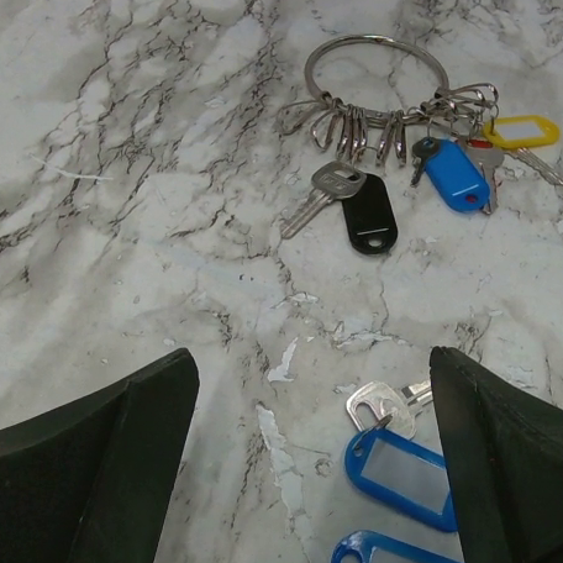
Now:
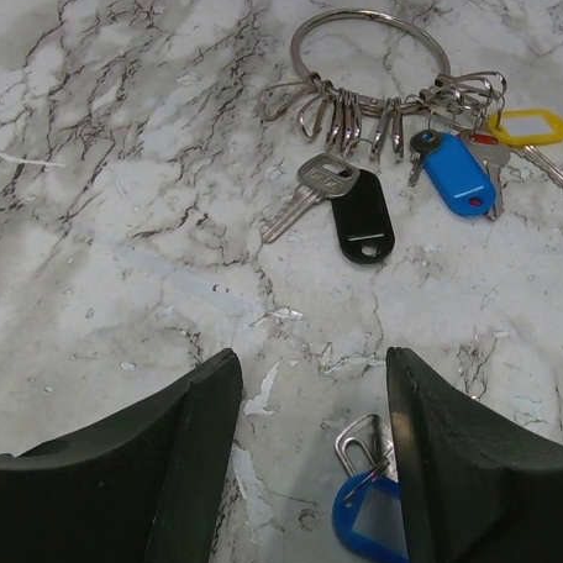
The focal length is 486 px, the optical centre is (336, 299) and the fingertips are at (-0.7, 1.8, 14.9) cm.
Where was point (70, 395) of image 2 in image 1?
[122, 366]
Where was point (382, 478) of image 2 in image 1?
[385, 431]
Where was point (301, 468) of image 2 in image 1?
[317, 425]
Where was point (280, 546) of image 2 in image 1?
[300, 488]
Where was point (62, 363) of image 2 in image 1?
[115, 340]
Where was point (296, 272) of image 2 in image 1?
[312, 262]
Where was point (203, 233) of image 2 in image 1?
[230, 232]
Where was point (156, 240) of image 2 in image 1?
[190, 238]
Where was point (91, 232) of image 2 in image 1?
[136, 233]
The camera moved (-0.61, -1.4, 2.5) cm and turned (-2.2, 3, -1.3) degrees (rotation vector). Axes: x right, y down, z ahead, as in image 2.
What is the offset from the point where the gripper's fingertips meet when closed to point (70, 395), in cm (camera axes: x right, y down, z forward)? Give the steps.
Match in image 1: (122, 366)
Lens distortion: small
Without the rotation = (122, 366) rotated by (2.2, -3, 1.3) degrees = (91, 343)
Shift in y = 343 - 395 = -52 px
Pixels from centre = 343 - 299 = 44 px
Depth = (focal length × move down - pixels from centre × move ahead) / shift = (486 × (-1.4) - 44 × 2.5) / (-52) = (-680.4 - 110) / (-52) = -790.4 / (-52) = 15.2 cm
Right of the camera = (x - centre x) × depth / focal length = (70 - 336) × 15.2 / 486 = -8.3 cm
Down from the camera = (y - centre y) × depth / focal length = (395 - 299) × 15.2 / 486 = 3.0 cm
Offset = (right, down, depth) - fingertips = (-8.3, 3.0, 15.2) - (-0.7, 1.8, 14.9) = (-7.6, 1.2, 0.3) cm
Between the fingers? no
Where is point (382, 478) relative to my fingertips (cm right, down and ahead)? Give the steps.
Match in image 1: (385, 431)
Lens distortion: small
Without the rotation = (385, 431) rotated by (2.2, -3, 1.3) degrees = (356, 411)
Shift in y = 411 - 478 = -67 px
Pixels from centre = 411 - 299 = 112 px
Depth = (focal length × move down - pixels from centre × move ahead) / shift = (486 × (-1.4) - 112 × 2.5) / (-67) = (-680.4 - 280) / (-67) = -960.4 / (-67) = 14.3 cm
Right of the camera = (x - centre x) × depth / focal length = (382 - 336) × 14.3 / 486 = 1.4 cm
Down from the camera = (y - centre y) × depth / focal length = (478 - 299) × 14.3 / 486 = 5.3 cm
Offset = (right, down, depth) - fingertips = (1.4, 5.3, 14.3) - (-0.7, 1.8, 14.9) = (2.1, 3.5, -0.6) cm
Between the fingers? maybe
